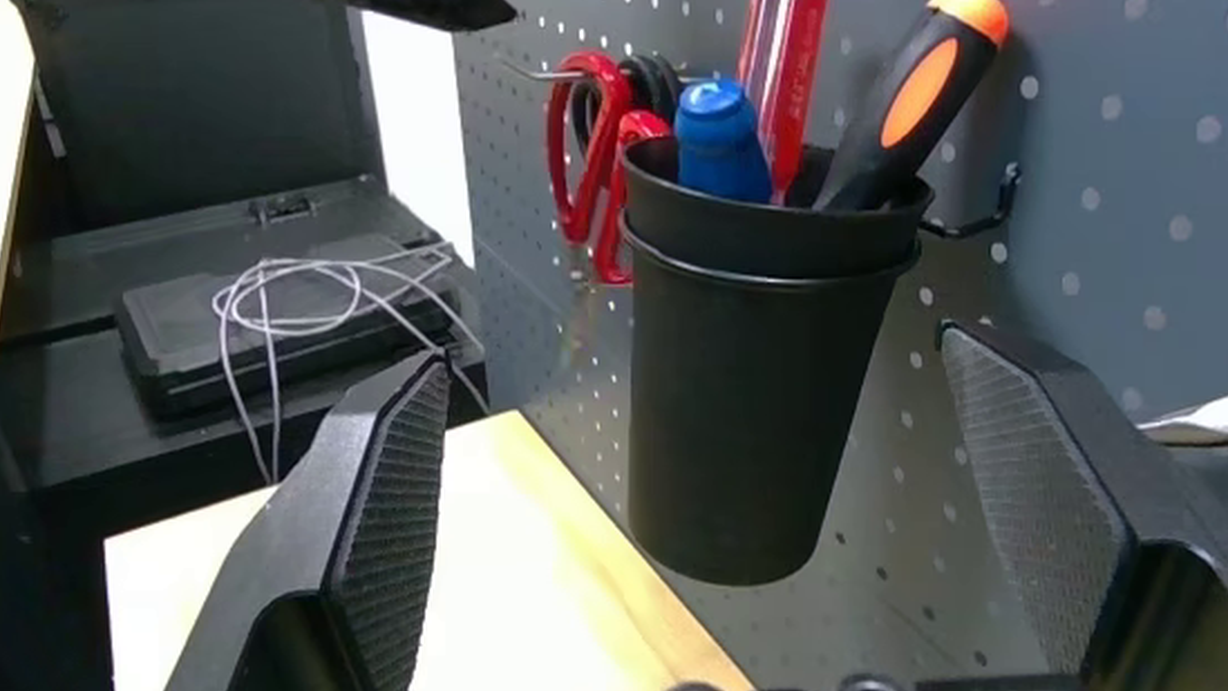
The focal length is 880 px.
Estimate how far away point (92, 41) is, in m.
1.08
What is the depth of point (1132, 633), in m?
0.08
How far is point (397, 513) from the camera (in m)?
0.10
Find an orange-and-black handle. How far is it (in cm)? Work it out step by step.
Position in the image: (920, 90)
Edges: (876, 82), (944, 128)
Size in the image = √((944 − 876)² + (128 − 82)²) = 82 px
True size ≈ 2.0 cm
Distance from the camera = focal length × true size ÷ size in the image = 880 × 2.0 ÷ 82 = 21.5 cm
